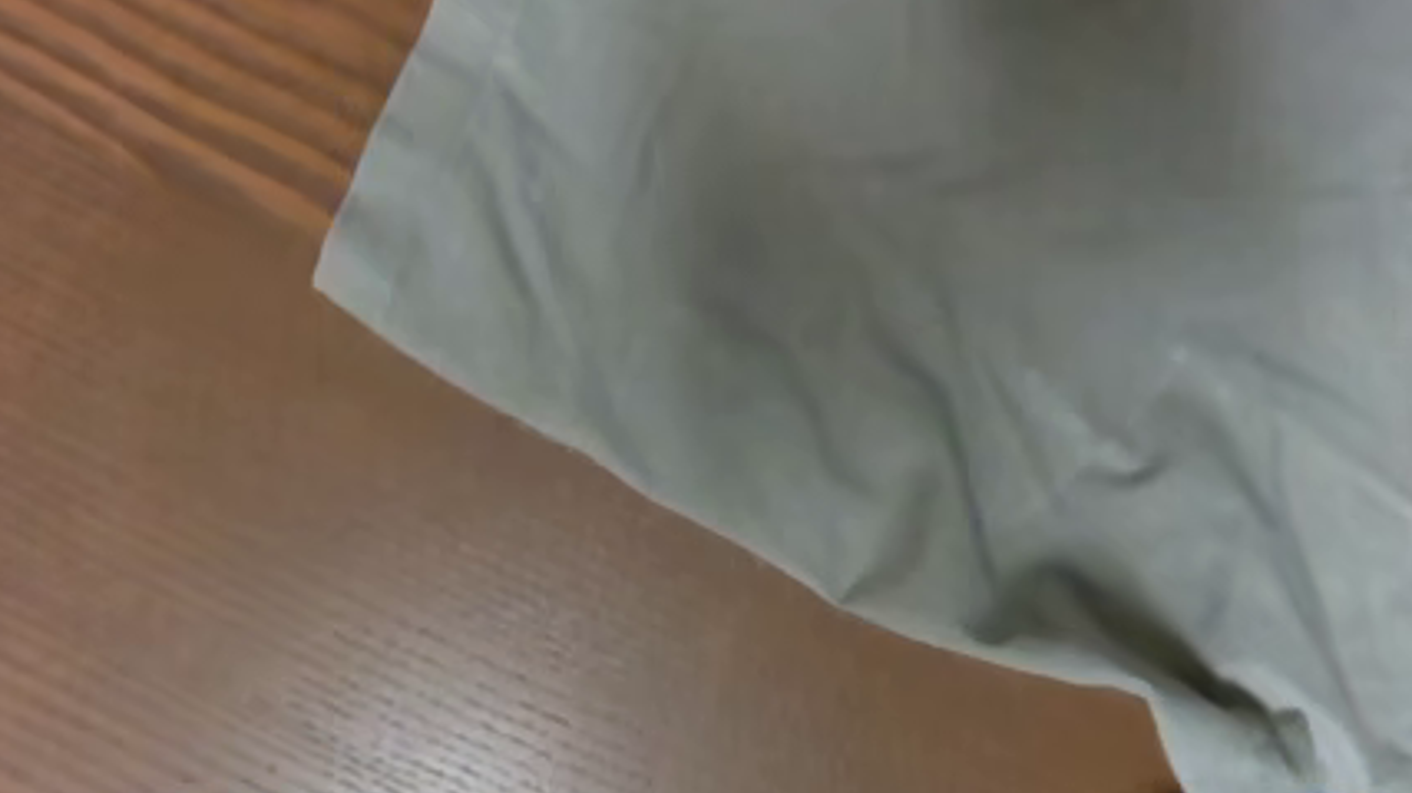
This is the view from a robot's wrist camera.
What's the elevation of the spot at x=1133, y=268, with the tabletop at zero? 0.0 inches
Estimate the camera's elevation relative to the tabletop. 10.4 inches
